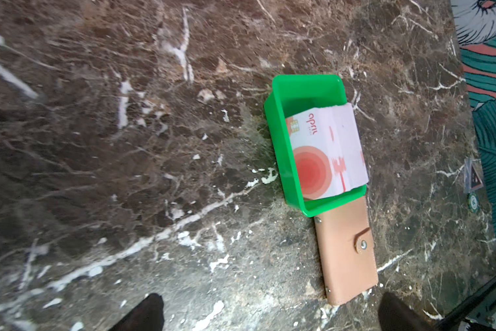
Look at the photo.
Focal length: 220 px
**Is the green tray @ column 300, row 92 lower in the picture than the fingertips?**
No.

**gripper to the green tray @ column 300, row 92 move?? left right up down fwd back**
Go 3.5 cm right, 5.8 cm up and 19.5 cm forward.

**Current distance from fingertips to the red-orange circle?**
The red-orange circle is 14.8 cm away.

